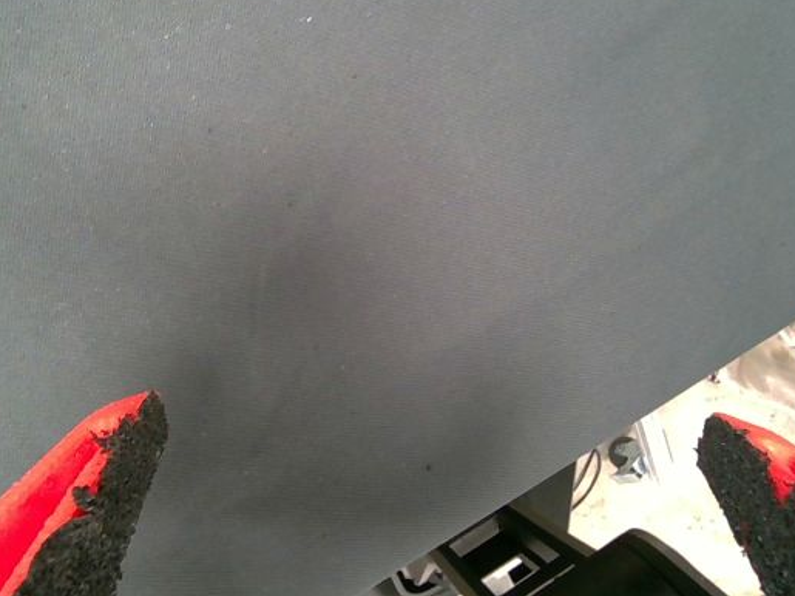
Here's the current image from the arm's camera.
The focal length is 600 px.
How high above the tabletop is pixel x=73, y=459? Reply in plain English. Pixel x=73, y=459 is 7.5 cm above the tabletop.
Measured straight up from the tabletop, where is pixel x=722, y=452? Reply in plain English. Measured up from the tabletop, pixel x=722, y=452 is at 9.1 cm.
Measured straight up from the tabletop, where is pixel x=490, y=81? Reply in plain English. Relative to the tabletop, the height of pixel x=490, y=81 is 0.0 cm.
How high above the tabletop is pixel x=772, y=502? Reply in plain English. Relative to the tabletop, the height of pixel x=772, y=502 is 10.4 cm.
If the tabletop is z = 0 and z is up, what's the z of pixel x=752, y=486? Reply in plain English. Measured up from the tabletop, pixel x=752, y=486 is at 9.9 cm.
